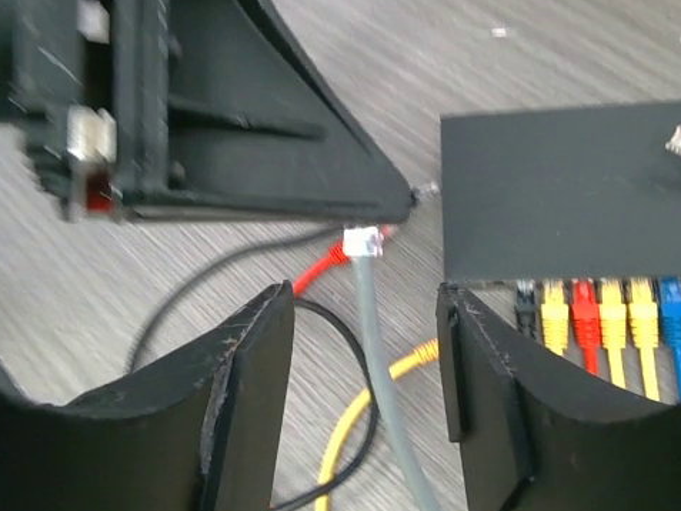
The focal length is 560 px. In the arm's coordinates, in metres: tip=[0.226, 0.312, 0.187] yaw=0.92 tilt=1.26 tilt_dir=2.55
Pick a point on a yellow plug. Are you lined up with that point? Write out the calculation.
Yellow plug: pixel (553, 310)
Where the gripper would land if lowered vertically: (425, 381)
Offset right in the image ≈ 0.069 m
Offset up in the image ≈ 0.032 m
Image right, in the arm's axes = (cos(yaw), sin(yaw)) = (cos(0.92), sin(0.92)) = (0.606, 0.796)
Image up, in the arm's axes = (-sin(yaw), cos(yaw)) = (-0.796, 0.606)
Move = offset right · image right + offset up · image up = 0.069 · (0.606, 0.796) + 0.032 · (-0.796, 0.606) = (0.016, 0.074) m
New position = tip + move = (0.226, 0.312) + (0.016, 0.074) = (0.242, 0.386) m
Distance to move = √(0.016² + 0.074²) = 0.076 m
Lined up (within 0.02 m)? 0.076 ≥ 0.02, so no
